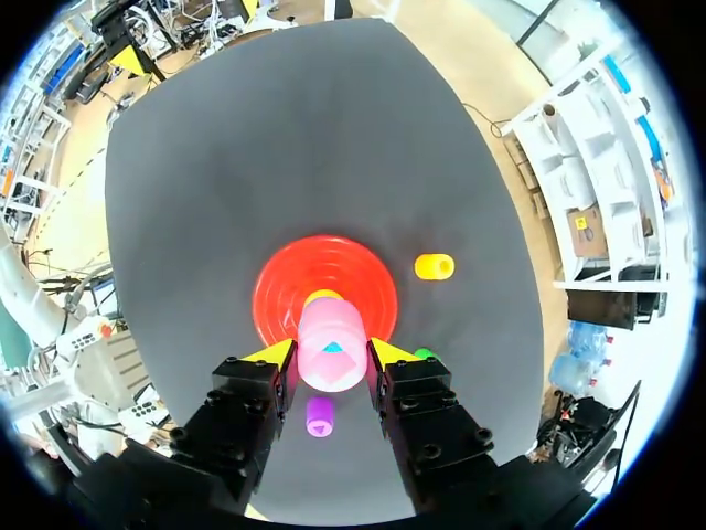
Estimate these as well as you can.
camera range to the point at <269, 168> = 11.1 inches
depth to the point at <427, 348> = 11.3 inches
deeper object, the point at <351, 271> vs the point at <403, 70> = the point at <403, 70>
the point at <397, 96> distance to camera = 11.9 inches
